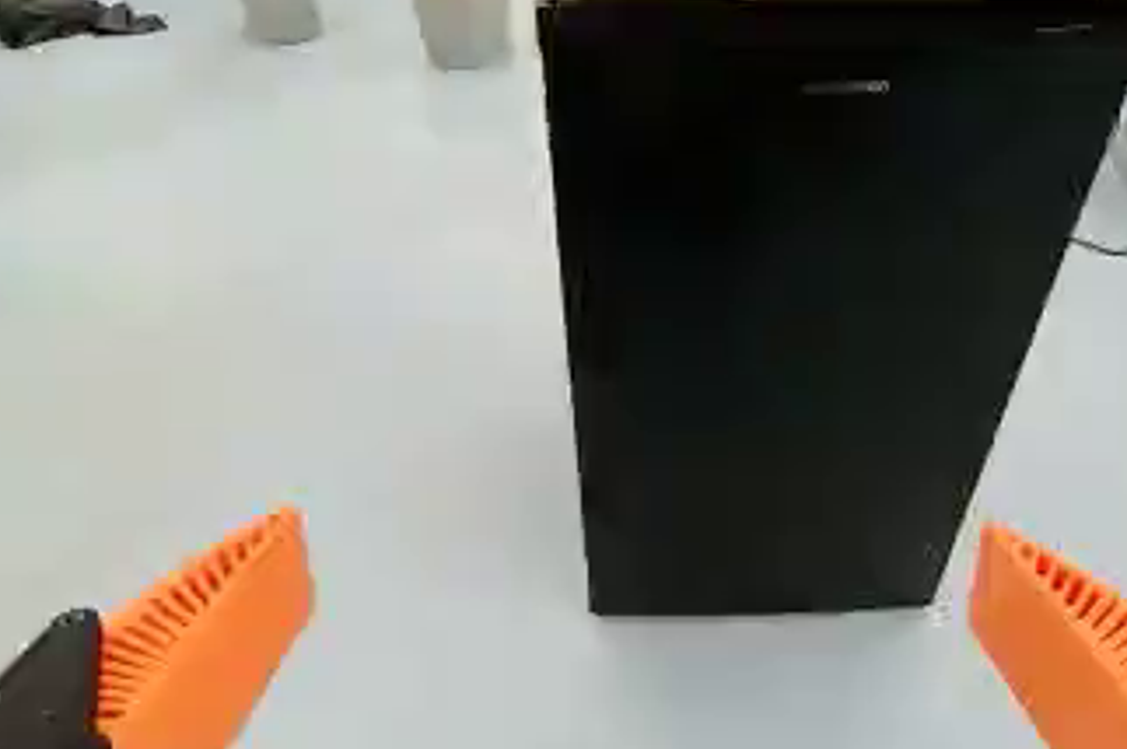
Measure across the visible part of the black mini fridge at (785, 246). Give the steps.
Real span: about 44.8 cm
Edges: (562, 251), (1066, 240)
Span in the image = sqrt((1066 - 562)^2 + (251 - 240)^2) = 504 px
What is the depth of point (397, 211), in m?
1.885
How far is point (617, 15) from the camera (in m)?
0.620
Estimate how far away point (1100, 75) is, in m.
0.648
